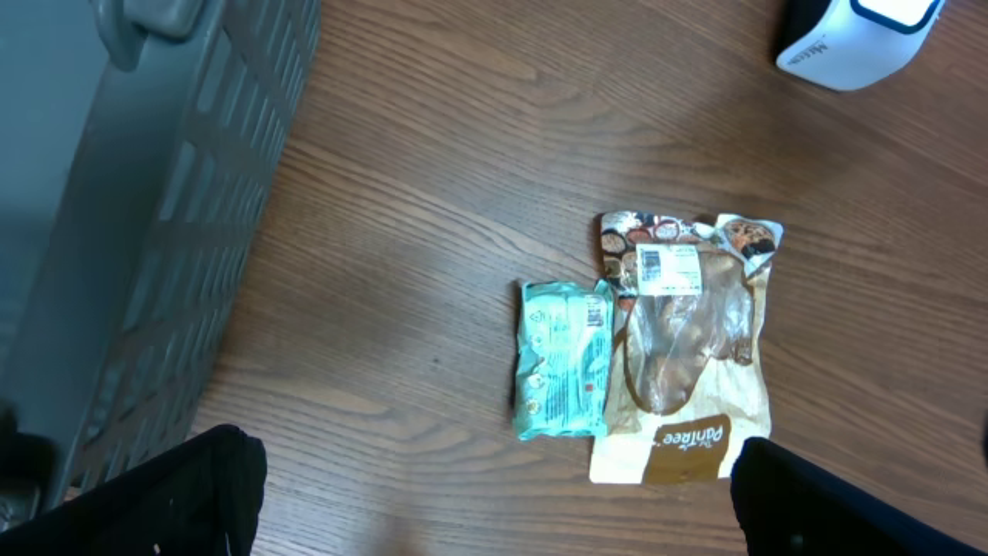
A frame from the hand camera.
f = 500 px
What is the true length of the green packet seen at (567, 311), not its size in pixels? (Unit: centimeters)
11.5
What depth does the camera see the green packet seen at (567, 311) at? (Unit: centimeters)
38.1
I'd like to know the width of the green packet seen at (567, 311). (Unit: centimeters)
6.9
